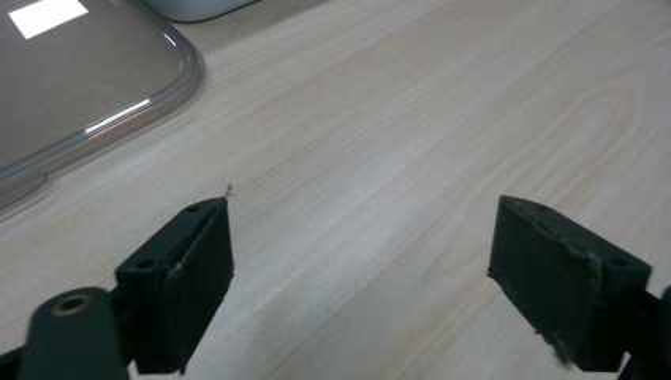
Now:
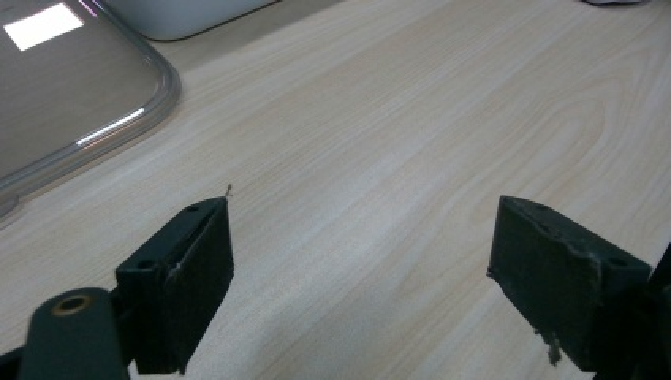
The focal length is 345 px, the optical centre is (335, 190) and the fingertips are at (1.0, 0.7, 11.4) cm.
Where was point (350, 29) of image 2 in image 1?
[373, 13]
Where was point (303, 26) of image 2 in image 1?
[325, 9]
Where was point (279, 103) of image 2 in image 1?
[303, 86]
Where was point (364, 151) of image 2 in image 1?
[391, 135]
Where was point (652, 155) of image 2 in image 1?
out of view
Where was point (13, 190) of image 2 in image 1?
[41, 168]
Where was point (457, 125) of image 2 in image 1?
[483, 112]
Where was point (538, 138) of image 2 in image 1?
[567, 126]
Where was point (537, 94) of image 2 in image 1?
[565, 81]
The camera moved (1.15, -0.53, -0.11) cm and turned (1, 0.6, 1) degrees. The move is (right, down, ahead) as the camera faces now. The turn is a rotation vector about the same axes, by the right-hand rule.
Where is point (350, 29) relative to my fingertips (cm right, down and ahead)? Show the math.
Match in image 1: (373, 13)
Lens distortion: small
With the camera's turn undone = (373, 13) rotated by (-1, -0.6, -1) degrees = (366, 20)
Disparity in x = 366 − 350 = 16 px
Pixels from centre = 366 − 335 = 31 px
Depth = (focal length × move right − pixels from centre × move ahead) ÷ disparity = (345 × 1.15 − 31 × (-0.11)) ÷ 16 = (396.75 − (-3.41)) ÷ 16 = 400.16 ÷ 16 = 25.0 cm
Right of the camera = (x − centre x) × depth ÷ focal length = (350 − 335) × 25.0 ÷ 345 = 1.1 cm
Down from the camera = (y − centre y) × depth ÷ focal length = (29 − 190) × 25.0 ÷ 345 = -11.7 cm
From the fingertips = (right, down, depth) − fingertips = (1.1, -11.7, 25.0) − (1.0, 0.7, 11.4) = (0.1, -12.4, 13.6) cm
Between the fingers? no
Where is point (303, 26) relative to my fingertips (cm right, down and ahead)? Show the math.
Match in image 1: (325, 9)
Lens distortion: small, but there's too little parallax to triangulate reliably
Depth ≈ 24.1 cm
Right of the camera ≈ -2.3 cm
Down from the camera ≈ -11.6 cm
From the fingertips = (right, down, depth) − fingertips = (-2.3, -11.6, 24.1) − (1.0, 0.7, 11.4) = (-3.3, -12.3, 12.7) cm
Between the fingers? no
